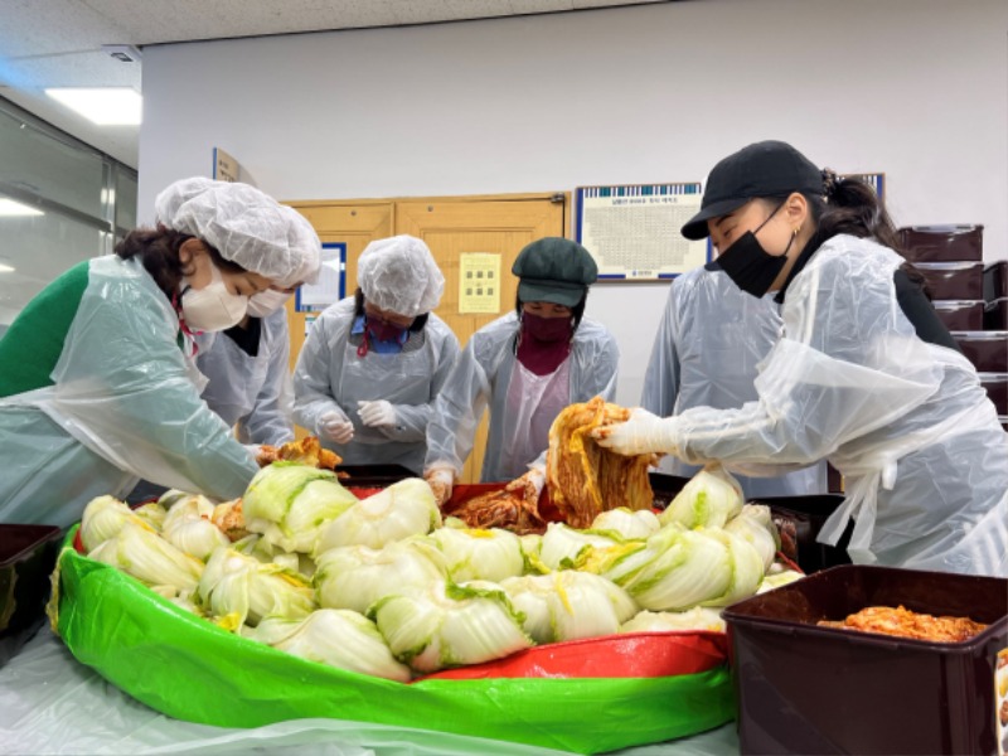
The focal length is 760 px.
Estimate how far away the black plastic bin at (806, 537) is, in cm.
162.3
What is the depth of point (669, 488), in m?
1.97
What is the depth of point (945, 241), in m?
3.55
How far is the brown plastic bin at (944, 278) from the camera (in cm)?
352.1
